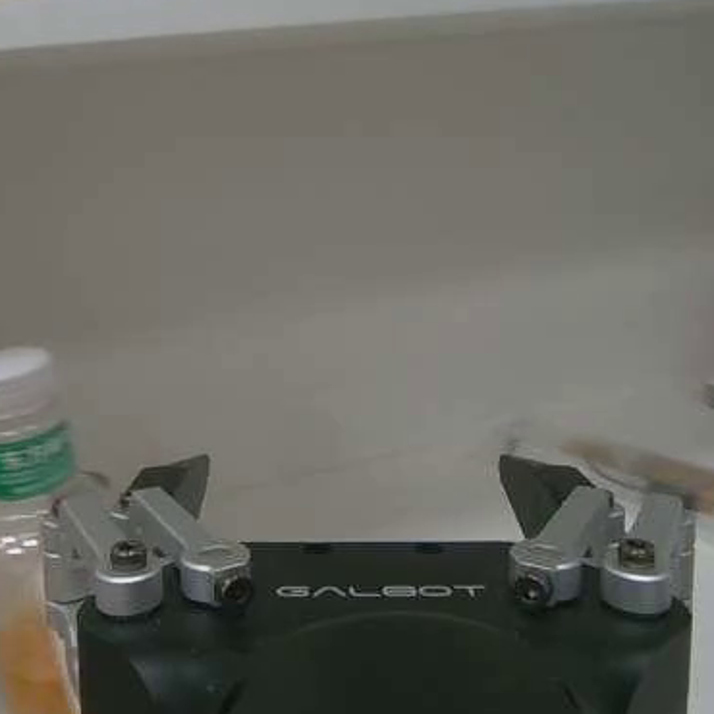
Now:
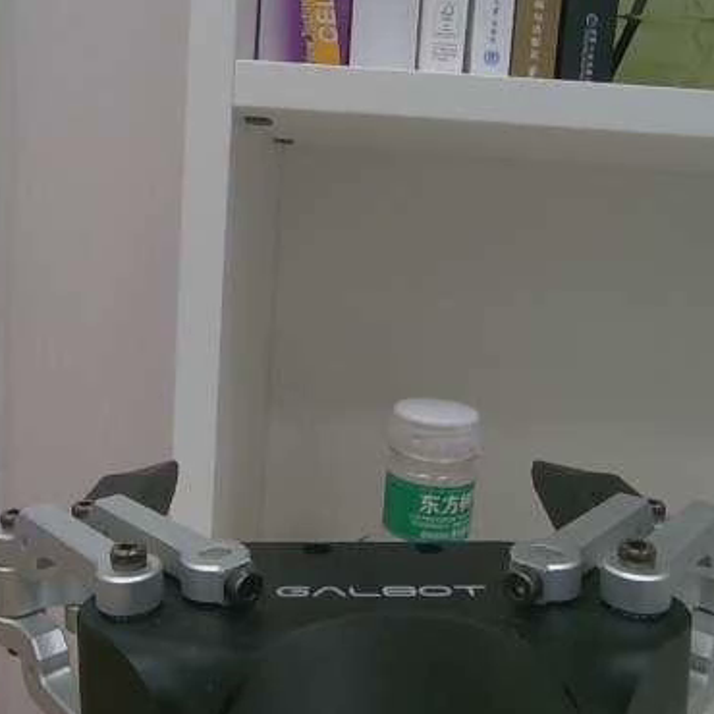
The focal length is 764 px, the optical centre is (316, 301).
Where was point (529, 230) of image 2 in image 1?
[145, 134]
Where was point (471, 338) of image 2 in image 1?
[114, 255]
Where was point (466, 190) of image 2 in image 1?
[66, 103]
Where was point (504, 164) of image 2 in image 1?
[100, 69]
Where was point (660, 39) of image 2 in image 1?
out of view
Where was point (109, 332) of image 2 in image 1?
out of view
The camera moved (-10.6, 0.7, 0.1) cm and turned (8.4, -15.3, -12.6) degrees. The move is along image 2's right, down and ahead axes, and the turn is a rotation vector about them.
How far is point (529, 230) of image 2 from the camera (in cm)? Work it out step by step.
In image 1: (145, 134)
Lens distortion: small
With the camera's turn undone = (145, 134) rotated by (-8.4, 15.3, 12.6) degrees = (379, 240)
Shift in x = 379 - 529 = -150 px
Pixels from centre = 379 - 316 = 63 px
Depth = (focal length × move right - pixels from centre × move ahead) / shift = (764 × (-10.6) - 63 × 0.1) / (-150) = (-8098.4 - 6.3) / (-150) = -8104.7 / (-150) = 54.0 cm
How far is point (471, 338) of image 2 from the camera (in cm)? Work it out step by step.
In image 1: (114, 255)
Lens distortion: small
With the camera's turn undone = (114, 255) rotated by (-8.4, 15.3, 12.6) degrees = (324, 347)
Shift in x = 324 - 471 = -147 px
Pixels from centre = 324 - 316 = 8 px
Depth = (focal length × move right - pixels from centre × move ahead) / shift = (764 × (-10.6) - 8 × 0.1) / (-147) = (-8098.4 - 0.8) / (-147) = -8099.2 / (-147) = 55.1 cm
